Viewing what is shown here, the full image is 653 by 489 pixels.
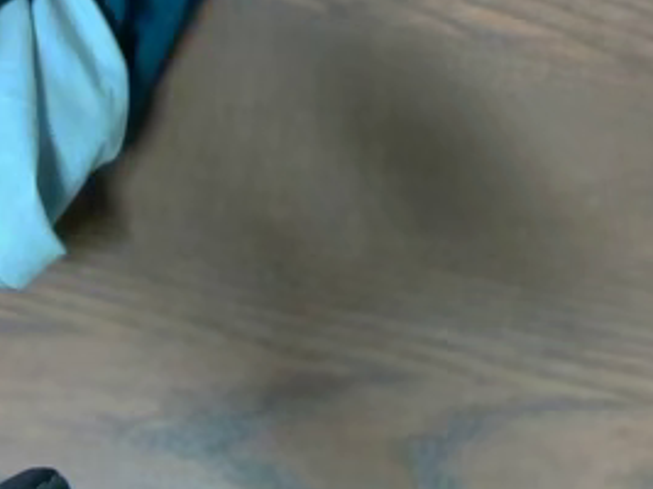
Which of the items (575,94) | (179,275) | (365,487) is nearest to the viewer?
(365,487)

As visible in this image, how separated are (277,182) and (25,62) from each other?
0.12m

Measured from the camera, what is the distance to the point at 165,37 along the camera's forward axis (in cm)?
38.4

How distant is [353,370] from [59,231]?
14.5 centimetres

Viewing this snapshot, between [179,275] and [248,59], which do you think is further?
[248,59]

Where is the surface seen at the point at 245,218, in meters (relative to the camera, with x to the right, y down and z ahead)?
(-0.036, -0.012, 0.381)

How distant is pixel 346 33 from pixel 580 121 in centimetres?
13.1

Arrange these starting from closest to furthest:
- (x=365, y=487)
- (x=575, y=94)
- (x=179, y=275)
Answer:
1. (x=365, y=487)
2. (x=179, y=275)
3. (x=575, y=94)

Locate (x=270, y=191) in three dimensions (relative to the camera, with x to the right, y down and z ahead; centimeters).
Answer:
(-2.5, -2.5, 38.5)

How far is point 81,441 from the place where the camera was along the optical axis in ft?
1.15

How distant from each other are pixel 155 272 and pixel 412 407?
0.425 feet

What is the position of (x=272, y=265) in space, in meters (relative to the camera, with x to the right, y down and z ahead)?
(-0.023, 0.009, 0.374)

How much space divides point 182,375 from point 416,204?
13.2 centimetres

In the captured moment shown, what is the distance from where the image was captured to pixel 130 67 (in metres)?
0.37

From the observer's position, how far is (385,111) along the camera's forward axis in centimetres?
40.0

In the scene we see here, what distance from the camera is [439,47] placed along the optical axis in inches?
16.19

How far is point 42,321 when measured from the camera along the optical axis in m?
0.36

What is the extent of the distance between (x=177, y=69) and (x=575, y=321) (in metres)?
0.23

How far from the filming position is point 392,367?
36.1cm

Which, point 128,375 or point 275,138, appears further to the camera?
point 275,138

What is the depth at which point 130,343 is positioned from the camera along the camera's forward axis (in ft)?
1.19

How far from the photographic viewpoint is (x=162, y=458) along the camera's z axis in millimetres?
347

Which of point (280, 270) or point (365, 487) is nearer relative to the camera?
point (365, 487)
